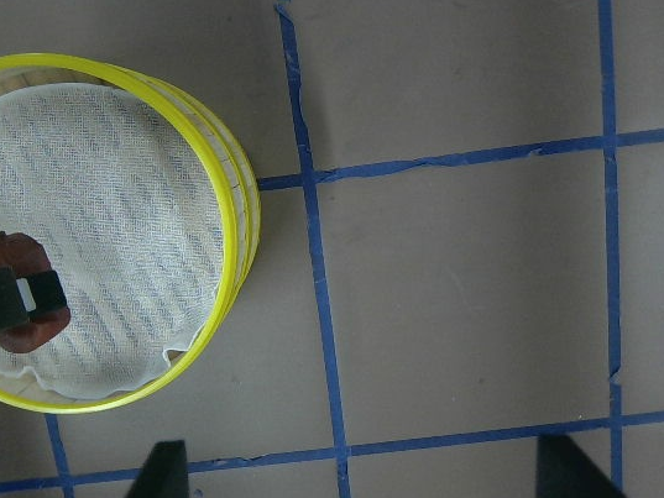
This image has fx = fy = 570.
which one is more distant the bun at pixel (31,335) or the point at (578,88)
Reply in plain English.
Of the pair the bun at pixel (31,335) and the point at (578,88), the one farther out is the point at (578,88).
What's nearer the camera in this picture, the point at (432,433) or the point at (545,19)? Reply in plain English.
Of the point at (432,433) and the point at (545,19), the shallower in depth is the point at (545,19).
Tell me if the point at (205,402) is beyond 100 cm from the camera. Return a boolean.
False
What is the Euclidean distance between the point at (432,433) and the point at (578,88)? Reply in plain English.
The estimated distance from the point at (578,88) to the point at (432,433) is 30.6 cm.
